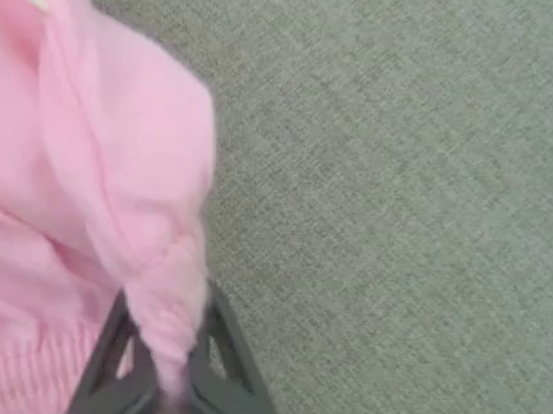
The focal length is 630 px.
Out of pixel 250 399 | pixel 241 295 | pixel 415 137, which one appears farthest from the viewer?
pixel 415 137

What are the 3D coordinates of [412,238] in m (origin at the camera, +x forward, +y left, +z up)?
(0.175, -0.035, -0.009)

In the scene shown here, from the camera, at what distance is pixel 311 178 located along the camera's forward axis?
17.3cm

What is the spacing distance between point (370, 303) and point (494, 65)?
9.2 centimetres

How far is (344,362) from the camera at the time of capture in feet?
0.516

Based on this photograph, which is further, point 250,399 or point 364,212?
point 364,212

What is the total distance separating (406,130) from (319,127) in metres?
0.026

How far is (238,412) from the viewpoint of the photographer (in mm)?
75

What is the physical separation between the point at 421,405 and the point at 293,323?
1.42 inches

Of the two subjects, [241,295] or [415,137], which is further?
[415,137]

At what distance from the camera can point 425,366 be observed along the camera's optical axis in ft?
0.534

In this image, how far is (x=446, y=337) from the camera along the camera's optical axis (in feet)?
0.547

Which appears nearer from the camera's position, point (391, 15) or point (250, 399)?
point (250, 399)

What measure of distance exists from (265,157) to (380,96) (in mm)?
42

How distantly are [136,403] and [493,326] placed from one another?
12.0 cm

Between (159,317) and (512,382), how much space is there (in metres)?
0.113

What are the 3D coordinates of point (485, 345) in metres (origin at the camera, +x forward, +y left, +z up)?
(0.169, -0.052, -0.035)

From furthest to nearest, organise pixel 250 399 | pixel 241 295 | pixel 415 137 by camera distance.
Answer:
pixel 415 137 → pixel 241 295 → pixel 250 399

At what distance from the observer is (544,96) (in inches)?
8.25

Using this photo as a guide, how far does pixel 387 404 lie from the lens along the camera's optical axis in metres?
0.156

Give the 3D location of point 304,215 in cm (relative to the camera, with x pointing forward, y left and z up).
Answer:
(16.8, -0.7, -0.2)

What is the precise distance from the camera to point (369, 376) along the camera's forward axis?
15.8cm

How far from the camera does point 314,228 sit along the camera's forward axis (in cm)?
16.8
